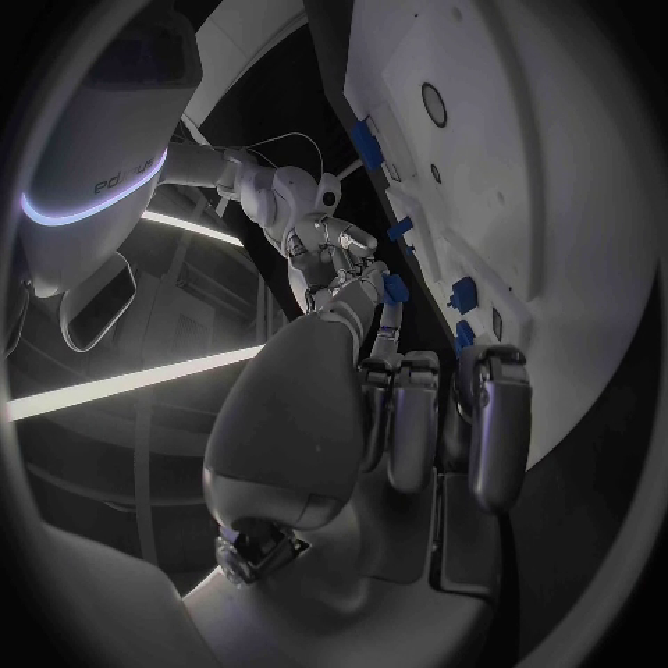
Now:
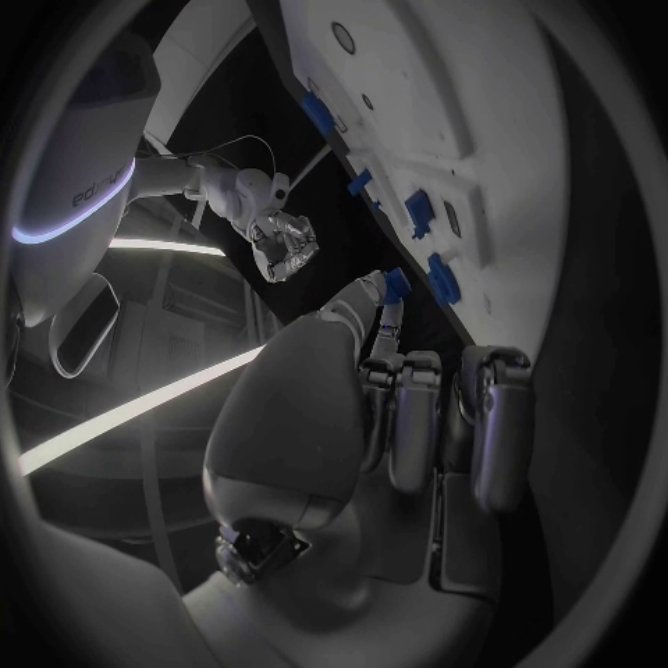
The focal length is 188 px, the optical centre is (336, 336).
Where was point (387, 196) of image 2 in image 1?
[424, 248]
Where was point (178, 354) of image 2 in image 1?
[186, 334]
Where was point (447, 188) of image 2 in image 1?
[501, 301]
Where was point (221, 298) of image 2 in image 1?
[235, 287]
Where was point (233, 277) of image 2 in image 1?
[248, 269]
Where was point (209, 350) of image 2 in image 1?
[217, 336]
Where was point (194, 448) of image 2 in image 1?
[189, 429]
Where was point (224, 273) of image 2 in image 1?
[241, 263]
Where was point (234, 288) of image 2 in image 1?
[248, 280]
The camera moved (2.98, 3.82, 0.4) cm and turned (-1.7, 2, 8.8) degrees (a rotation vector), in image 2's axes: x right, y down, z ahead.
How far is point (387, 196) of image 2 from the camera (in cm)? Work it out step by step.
Match in image 1: (424, 248)
Lens distortion: too large to triangulate
Depth by eye: about 23.7 cm
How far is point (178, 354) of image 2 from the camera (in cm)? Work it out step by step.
Match in image 1: (186, 334)
Lens distortion: too large to triangulate
Depth by eye: about 189.8 cm
